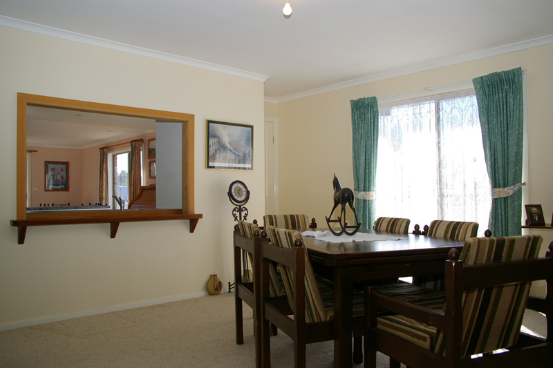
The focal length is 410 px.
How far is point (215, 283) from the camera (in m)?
4.16
